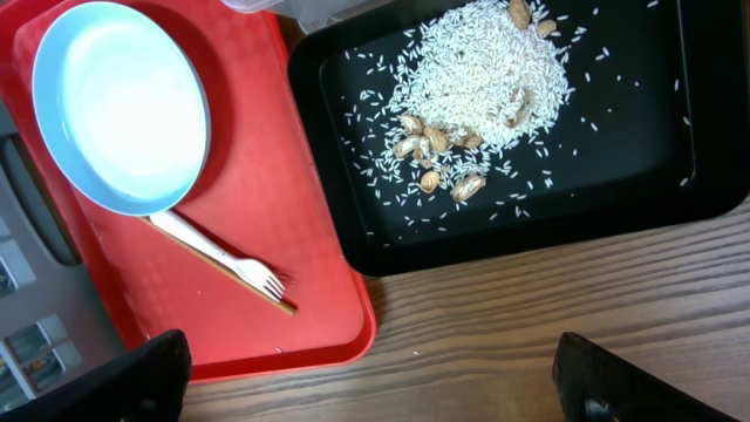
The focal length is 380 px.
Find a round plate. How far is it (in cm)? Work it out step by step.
Location: (121, 106)
Edges: (45, 34), (194, 183)
Size in the image = sqrt((194 - 45)^2 + (183 - 34)^2) = 211 px
Real size ≈ 18.2 cm
Distance from the camera = focal length * real size / size in the image = 380 * 18.2 / 211 = 32.8 cm
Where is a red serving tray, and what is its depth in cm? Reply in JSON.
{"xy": [253, 203], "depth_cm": 35.3}
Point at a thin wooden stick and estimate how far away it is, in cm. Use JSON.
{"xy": [283, 305], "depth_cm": 37.1}
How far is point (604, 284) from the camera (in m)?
0.301
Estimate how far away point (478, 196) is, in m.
0.304
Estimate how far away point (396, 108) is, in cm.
29.9
